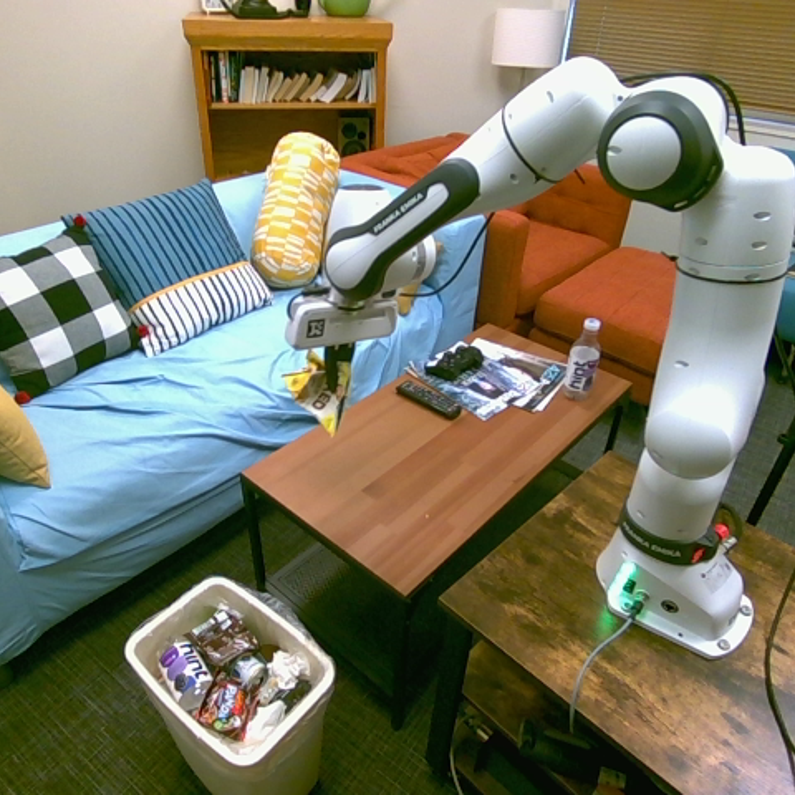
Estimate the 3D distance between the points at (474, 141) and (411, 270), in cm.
20.9
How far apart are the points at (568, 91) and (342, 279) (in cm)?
35.3
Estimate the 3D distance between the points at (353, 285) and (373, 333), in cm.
23.8
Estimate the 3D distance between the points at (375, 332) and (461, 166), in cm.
39.2
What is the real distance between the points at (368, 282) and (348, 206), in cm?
15.4
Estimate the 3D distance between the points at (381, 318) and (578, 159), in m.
0.443
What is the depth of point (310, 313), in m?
1.023
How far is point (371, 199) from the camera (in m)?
0.957
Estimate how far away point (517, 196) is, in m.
0.797
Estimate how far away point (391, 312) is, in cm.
111.5
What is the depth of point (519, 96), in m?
0.749
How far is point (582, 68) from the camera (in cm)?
70.5
